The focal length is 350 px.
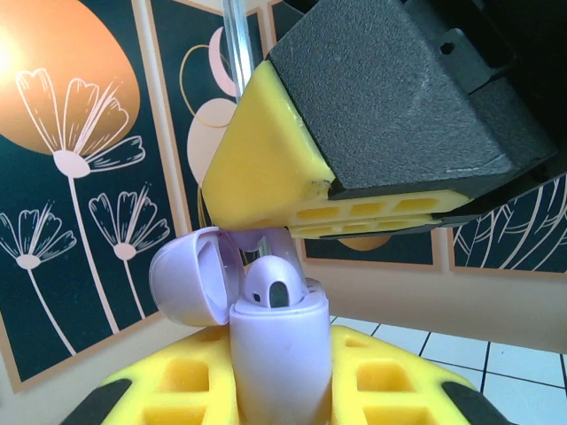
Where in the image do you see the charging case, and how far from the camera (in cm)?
(279, 354), 6.3 cm

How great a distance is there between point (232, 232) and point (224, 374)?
0.124 ft

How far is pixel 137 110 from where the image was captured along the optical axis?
0.65 meters

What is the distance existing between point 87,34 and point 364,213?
0.67 m

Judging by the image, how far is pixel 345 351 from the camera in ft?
0.24

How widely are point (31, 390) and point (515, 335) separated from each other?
0.82 meters

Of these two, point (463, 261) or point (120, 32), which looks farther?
point (463, 261)

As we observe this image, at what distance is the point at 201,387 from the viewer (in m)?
0.07

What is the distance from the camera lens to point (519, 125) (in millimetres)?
71

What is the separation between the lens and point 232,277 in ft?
0.27

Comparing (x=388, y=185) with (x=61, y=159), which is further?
(x=61, y=159)

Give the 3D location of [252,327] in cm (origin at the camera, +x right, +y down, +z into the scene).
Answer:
(-0.5, 2.0, 6.4)

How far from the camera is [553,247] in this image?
0.60m

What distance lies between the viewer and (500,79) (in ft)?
0.24

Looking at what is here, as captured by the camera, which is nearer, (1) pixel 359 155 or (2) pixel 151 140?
(1) pixel 359 155

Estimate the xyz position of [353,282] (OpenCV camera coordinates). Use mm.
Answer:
(171, 162, 840)

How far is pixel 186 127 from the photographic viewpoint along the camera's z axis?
2.450 feet

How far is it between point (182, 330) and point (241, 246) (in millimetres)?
696
